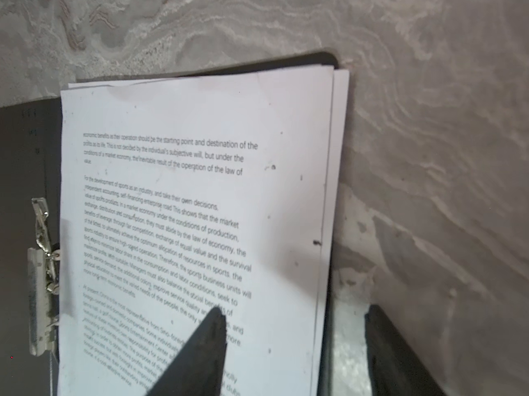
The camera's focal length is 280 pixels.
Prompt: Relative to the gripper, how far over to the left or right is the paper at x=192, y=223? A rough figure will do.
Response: Left: 5cm

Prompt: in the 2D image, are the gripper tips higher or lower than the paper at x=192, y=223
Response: Lower

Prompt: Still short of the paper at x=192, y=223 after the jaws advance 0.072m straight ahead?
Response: No

